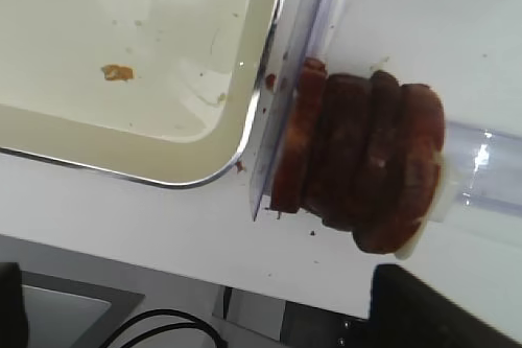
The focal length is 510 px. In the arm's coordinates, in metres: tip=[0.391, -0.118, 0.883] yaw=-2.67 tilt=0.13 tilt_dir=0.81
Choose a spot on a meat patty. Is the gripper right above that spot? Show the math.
Meat patty: pixel (291, 170)
Where the gripper would land: (224, 149)
Offset right in the image: about 0.024 m
Offset up in the image: about 0.011 m (as if seen from straight overhead; perspective puts the point's pixel below the landing spot)
Image right, in the arm's axes = (cos(yaw), sin(yaw)) = (cos(-2.67), sin(-2.67)) = (-0.891, -0.454)
Image up, in the arm's axes = (-sin(yaw), cos(yaw)) = (0.454, -0.891)
Move = offset right * image right + offset up * image up = 0.024 * (-0.891, -0.454) + 0.011 * (0.454, -0.891) = (-0.016, -0.021) m
New position = tip + move = (0.391, -0.118) + (-0.016, -0.021) = (0.375, -0.139) m
Distance to move = sqrt((-0.016)^2 + (-0.021)^2) = 0.026 m
Lined up (within 0.02 m)? 0.026 >= 0.02, so no
